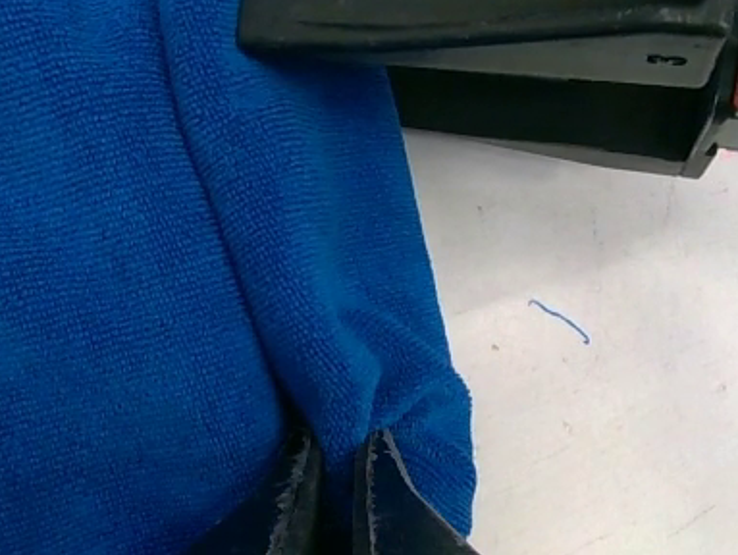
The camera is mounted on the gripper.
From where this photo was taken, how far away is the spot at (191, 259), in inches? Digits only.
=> 5.7
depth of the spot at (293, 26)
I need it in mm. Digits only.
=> 131
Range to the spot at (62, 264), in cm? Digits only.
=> 13.4
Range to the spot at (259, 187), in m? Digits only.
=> 0.143
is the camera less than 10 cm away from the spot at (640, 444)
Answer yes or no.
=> no
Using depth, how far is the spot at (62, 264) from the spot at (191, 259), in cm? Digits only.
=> 2.3
